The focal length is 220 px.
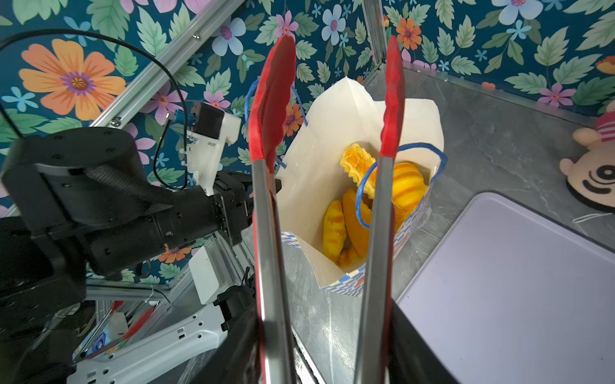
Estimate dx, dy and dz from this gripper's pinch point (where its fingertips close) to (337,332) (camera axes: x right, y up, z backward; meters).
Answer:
(0.034, -0.242, -0.362)

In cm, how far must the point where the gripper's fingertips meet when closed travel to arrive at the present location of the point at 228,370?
4.6

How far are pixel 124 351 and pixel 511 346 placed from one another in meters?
0.601

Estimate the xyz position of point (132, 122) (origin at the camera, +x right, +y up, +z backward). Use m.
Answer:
(-0.387, 0.121, -0.439)

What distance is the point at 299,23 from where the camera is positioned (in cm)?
54.8

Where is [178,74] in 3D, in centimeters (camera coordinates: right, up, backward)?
(-29.8, 21.7, -44.6)

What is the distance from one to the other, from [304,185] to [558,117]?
0.559m

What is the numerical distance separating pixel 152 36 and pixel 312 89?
400 millimetres

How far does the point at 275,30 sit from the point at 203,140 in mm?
418

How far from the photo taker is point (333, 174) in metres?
0.462

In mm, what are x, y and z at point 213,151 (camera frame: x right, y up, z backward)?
(-122, 36, -243)

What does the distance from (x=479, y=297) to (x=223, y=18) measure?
0.680 metres

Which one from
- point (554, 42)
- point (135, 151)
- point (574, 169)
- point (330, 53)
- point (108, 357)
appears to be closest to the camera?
point (135, 151)

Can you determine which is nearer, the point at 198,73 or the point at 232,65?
the point at 198,73

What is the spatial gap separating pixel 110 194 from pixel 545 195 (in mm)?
637

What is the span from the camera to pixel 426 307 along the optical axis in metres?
0.410

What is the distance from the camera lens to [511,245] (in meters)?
0.396

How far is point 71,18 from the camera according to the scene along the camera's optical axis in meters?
0.329

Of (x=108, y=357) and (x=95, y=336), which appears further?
(x=95, y=336)

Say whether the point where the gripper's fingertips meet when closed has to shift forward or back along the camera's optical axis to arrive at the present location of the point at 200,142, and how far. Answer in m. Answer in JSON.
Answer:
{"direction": "forward", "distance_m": 0.142}

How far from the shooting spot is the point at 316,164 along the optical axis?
1.326ft

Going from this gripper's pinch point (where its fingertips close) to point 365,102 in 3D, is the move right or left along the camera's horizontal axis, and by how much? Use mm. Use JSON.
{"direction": "right", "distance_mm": 73}

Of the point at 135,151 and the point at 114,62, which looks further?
the point at 114,62

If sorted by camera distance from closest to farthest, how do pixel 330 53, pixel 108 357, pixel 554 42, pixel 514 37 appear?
pixel 108 357 → pixel 554 42 → pixel 514 37 → pixel 330 53

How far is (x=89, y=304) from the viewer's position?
0.814 metres

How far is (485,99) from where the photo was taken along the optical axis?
0.532 m

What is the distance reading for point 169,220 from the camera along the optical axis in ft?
0.719
